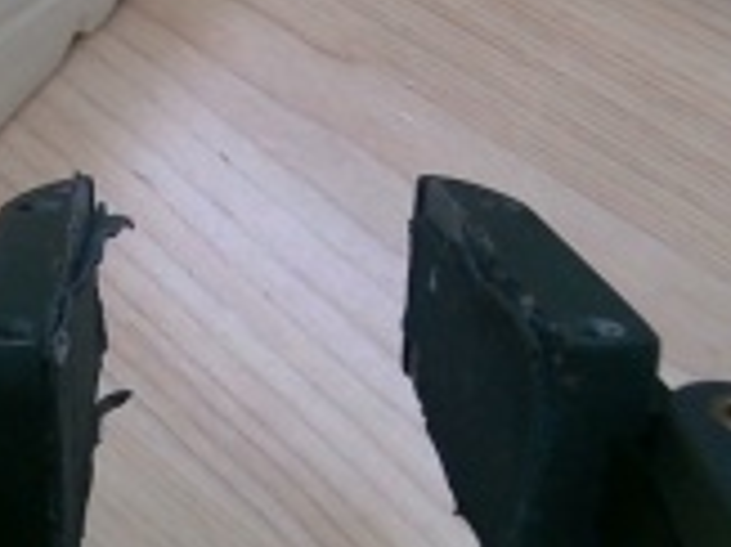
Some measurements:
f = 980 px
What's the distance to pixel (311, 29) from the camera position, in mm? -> 210 mm
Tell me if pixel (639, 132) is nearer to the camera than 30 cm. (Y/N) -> Y
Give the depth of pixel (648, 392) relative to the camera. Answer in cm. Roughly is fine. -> 8 cm
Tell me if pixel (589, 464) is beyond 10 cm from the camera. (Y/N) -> N
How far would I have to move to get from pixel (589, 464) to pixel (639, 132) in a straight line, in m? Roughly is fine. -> 0.13 m
